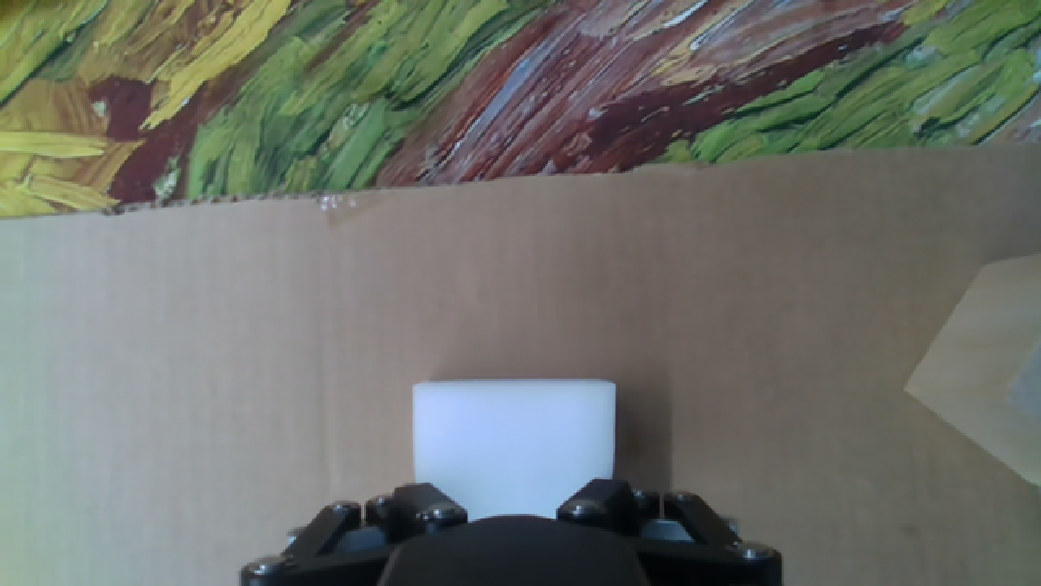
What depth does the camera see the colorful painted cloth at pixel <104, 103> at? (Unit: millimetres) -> In this image, the depth of the colorful painted cloth at pixel <104, 103> is roughly 293 mm.
